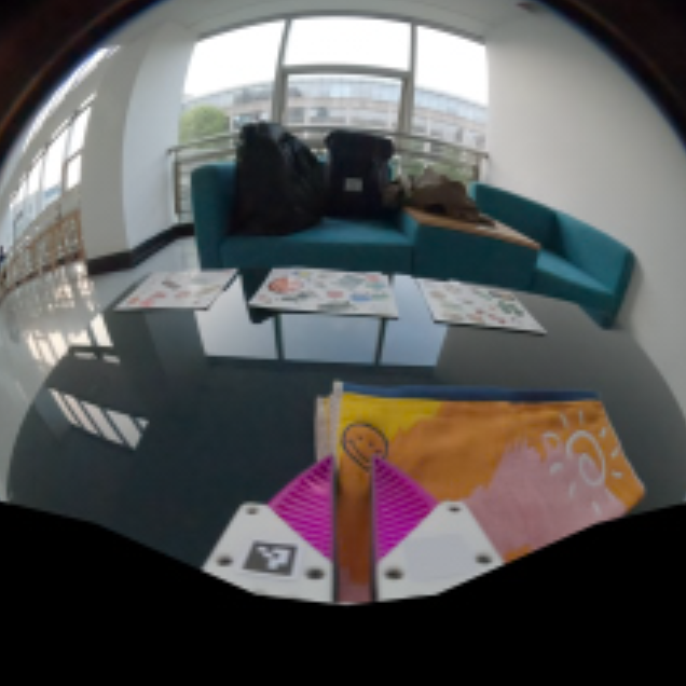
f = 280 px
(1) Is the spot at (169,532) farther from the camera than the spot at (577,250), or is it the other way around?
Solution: the spot at (577,250)
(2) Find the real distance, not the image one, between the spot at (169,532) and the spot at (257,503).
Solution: approximately 74 mm
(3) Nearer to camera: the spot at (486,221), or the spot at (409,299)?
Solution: the spot at (409,299)
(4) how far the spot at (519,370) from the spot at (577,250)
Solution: approximately 1392 mm
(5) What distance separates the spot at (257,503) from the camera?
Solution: approximately 168 mm
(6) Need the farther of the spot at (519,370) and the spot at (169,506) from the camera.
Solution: the spot at (519,370)
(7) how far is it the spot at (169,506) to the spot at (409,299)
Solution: approximately 406 mm
